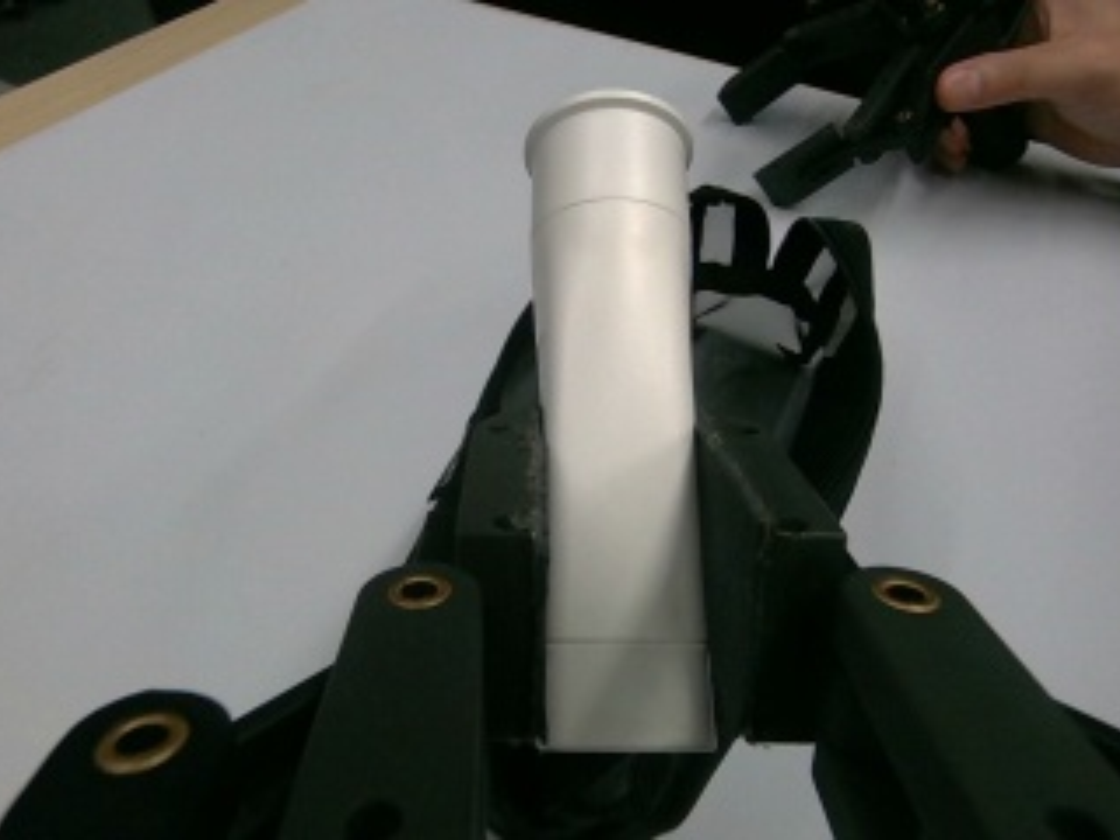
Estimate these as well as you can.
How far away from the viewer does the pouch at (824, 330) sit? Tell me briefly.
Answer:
The estimated depth of the pouch at (824, 330) from the camera is 26.7 cm.
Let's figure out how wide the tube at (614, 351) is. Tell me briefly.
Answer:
The breadth of the tube at (614, 351) is about 2.0 cm.
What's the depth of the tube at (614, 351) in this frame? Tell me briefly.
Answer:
In this image, the depth of the tube at (614, 351) is roughly 10.6 cm.
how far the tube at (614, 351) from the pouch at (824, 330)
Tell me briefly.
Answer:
Measured in 3D, the distance from the tube at (614, 351) to the pouch at (824, 330) is 18.5 cm.
